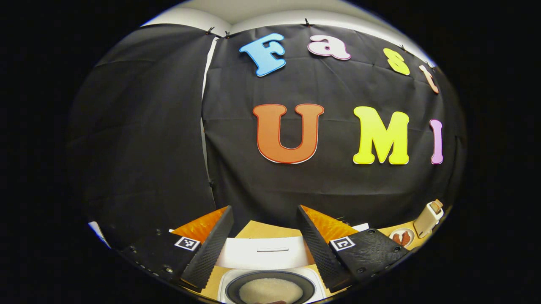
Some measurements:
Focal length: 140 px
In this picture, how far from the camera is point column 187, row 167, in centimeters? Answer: 57.2 cm
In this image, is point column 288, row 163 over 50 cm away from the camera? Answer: yes
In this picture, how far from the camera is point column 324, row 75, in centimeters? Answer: 49.0 cm
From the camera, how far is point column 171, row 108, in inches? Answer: 18.2 in
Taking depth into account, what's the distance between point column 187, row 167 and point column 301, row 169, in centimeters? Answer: 54.3 cm
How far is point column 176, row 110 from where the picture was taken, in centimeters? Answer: 48.6 cm
